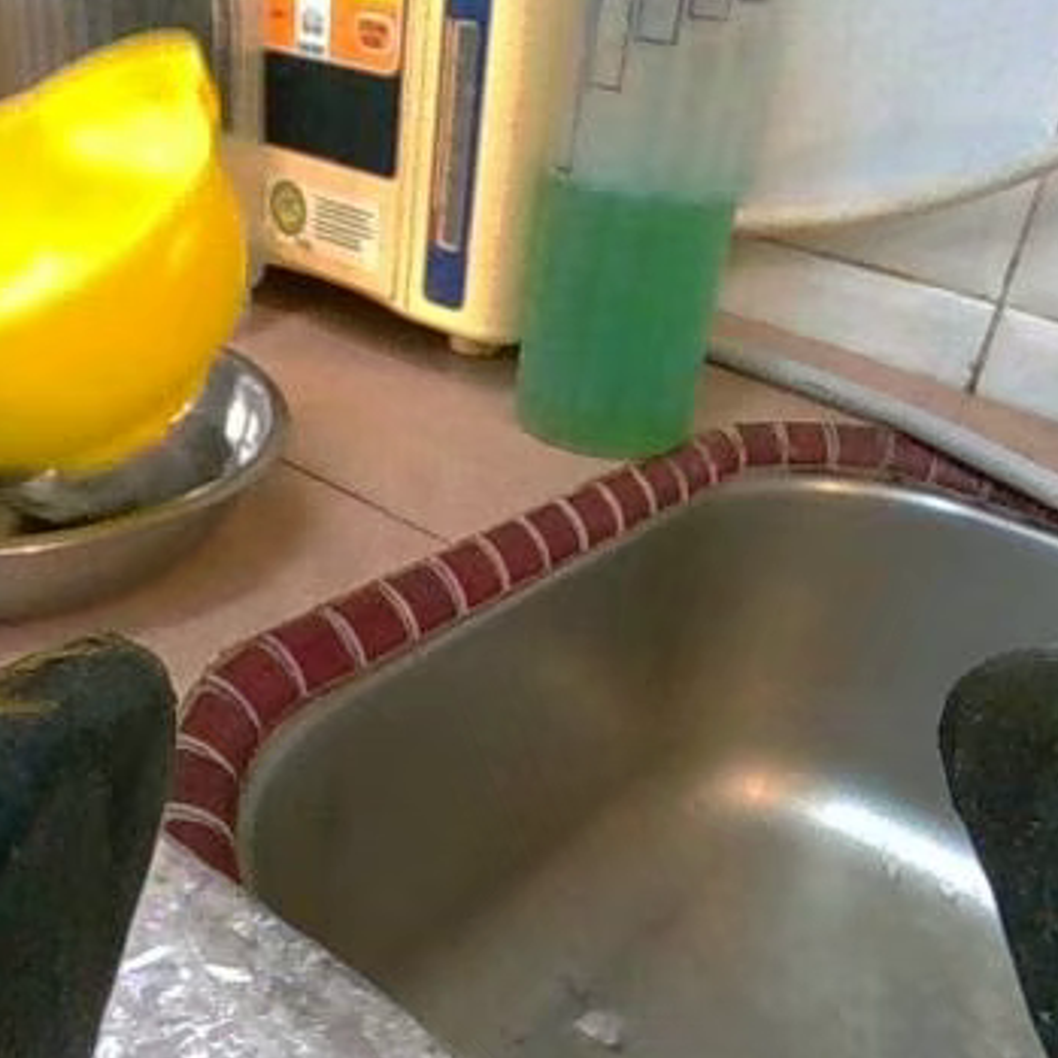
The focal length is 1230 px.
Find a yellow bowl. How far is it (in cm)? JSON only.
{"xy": [59, 307], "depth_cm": 25.4}
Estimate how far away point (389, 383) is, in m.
0.426
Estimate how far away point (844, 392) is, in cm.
45.0
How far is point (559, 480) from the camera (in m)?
0.380
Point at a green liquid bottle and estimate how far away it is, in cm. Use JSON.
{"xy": [622, 277], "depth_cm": 36.6}
